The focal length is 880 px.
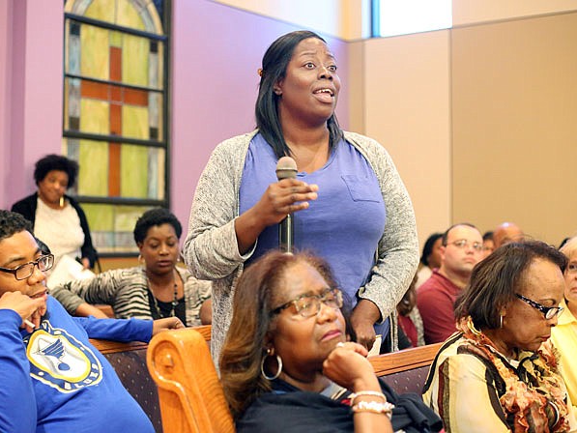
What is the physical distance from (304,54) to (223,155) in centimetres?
31

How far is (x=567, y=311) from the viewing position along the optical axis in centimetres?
300

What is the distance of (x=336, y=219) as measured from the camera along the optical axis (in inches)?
78.7

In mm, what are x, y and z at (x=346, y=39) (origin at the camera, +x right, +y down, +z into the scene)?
(654, -2002, 9909)

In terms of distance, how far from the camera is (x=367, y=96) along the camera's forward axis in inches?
384

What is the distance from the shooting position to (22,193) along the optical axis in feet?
20.9

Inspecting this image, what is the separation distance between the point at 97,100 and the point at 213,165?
207 inches

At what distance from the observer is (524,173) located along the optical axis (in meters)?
8.89

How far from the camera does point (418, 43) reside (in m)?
9.48

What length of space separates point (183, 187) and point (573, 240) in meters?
4.94

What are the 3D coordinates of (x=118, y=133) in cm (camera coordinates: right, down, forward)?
(-141, -69, 726)

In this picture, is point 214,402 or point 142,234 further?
point 142,234

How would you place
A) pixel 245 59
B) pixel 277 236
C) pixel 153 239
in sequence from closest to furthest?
1. pixel 277 236
2. pixel 153 239
3. pixel 245 59

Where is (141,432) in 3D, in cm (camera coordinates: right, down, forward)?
(-39, 58, 234)

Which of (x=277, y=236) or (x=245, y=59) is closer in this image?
(x=277, y=236)

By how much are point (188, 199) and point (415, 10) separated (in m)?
3.68

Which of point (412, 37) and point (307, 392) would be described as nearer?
point (307, 392)

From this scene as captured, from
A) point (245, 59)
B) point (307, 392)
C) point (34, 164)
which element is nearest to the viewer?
point (307, 392)

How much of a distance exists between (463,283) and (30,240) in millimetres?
3175

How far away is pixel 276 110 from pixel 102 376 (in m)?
0.88

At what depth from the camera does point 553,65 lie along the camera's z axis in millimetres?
8767

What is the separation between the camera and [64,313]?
8.32 feet

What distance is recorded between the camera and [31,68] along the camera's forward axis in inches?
254
